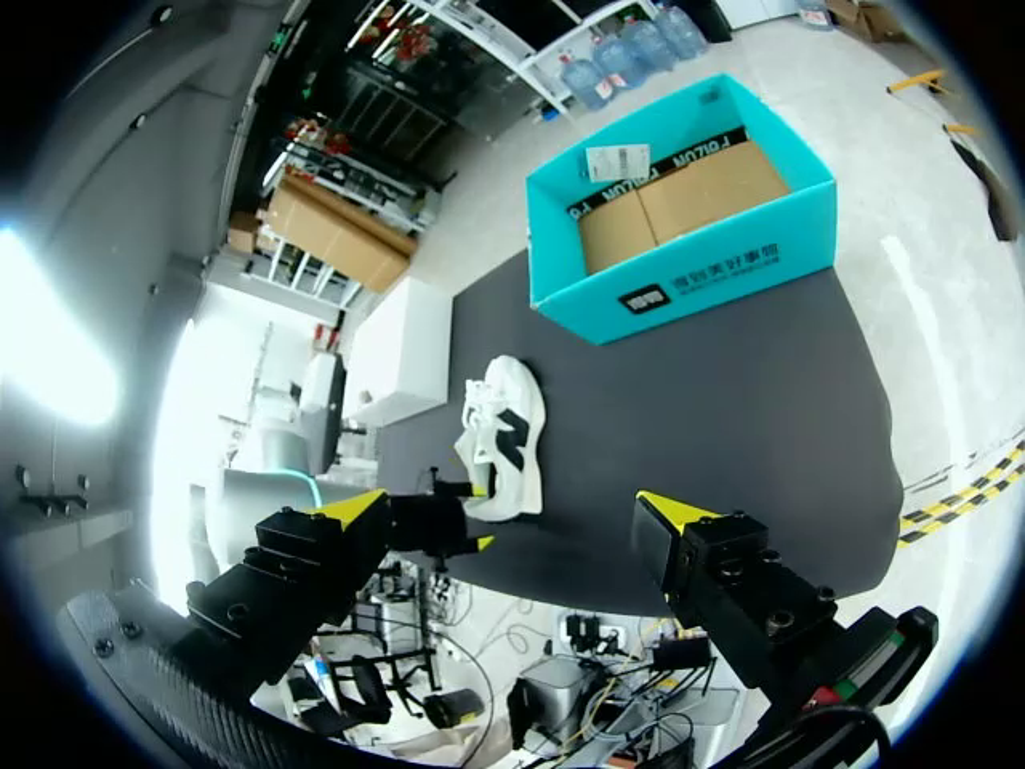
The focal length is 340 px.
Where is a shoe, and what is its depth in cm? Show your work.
Position in the image: (503, 409)
Edges: (497, 520), (503, 356)
Size in the image = √((503 - 497)² + (520 - 356)²) = 164 px
Real size ≈ 27.7 cm
Depth = focal length × real size / size in the image = 340 × 27.7 / 164 = 57.4 cm
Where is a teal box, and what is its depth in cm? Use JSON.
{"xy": [777, 241], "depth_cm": 26.3}
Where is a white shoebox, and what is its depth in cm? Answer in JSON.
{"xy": [396, 380], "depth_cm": 70.3}
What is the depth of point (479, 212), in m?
2.60
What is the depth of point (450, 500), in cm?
38.0
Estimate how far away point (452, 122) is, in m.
4.14
